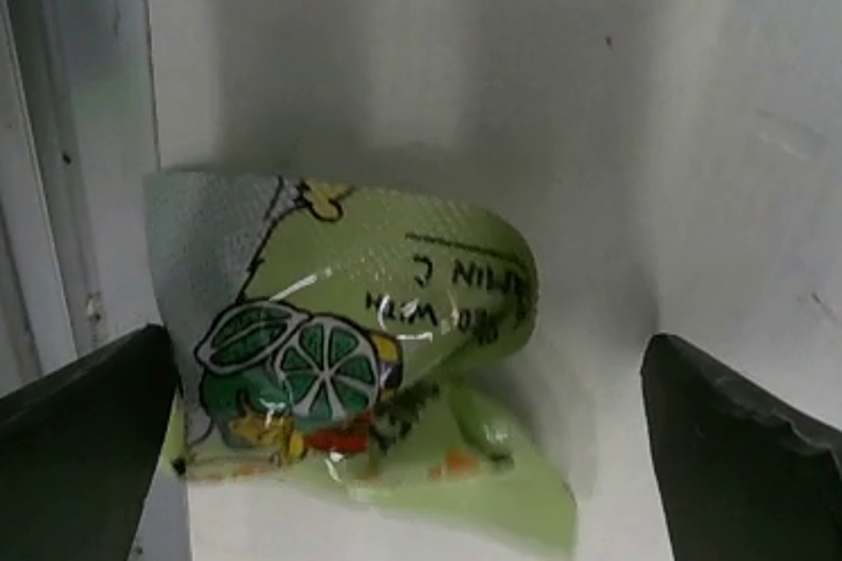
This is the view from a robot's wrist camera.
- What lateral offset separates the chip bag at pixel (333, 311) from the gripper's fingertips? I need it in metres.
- Left: 0.009 metres.
